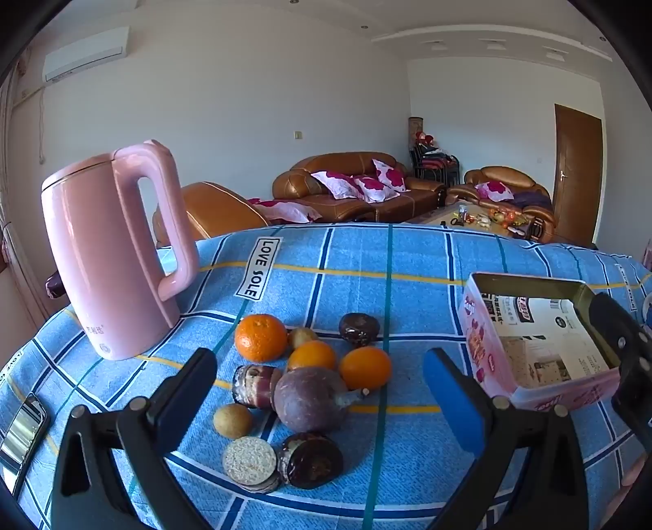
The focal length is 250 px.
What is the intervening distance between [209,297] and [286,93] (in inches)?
104.37

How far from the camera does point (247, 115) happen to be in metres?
1.916

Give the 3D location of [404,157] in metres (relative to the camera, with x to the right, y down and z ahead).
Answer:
(1.427, -2.026, 3.648)

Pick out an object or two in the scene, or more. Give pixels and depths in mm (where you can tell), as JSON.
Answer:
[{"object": "phone", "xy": [20, 436]}, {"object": "pink kettle", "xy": [110, 253], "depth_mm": 178}, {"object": "large purple passion fruit", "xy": [312, 398], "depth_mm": 130}, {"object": "small brown fruit", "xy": [232, 421], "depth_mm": 138}, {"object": "blue checked tablecloth", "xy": [408, 253], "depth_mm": 286}]

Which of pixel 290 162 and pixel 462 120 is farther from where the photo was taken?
pixel 462 120

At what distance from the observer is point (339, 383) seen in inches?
5.71

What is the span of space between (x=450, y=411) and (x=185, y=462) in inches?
6.57

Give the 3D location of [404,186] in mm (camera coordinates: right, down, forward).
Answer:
(1080, -1161, 2844)

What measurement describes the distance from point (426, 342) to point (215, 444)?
198 mm

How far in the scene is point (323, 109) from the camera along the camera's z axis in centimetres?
242.6

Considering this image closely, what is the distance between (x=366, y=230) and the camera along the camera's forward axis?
0.316 meters

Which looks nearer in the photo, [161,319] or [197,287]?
[161,319]

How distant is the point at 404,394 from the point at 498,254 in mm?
224

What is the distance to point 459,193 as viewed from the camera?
108.12 inches

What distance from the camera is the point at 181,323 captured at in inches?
10.35

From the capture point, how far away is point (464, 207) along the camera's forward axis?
4.845 feet

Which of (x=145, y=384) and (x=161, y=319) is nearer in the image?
(x=145, y=384)

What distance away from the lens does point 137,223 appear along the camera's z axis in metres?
0.201
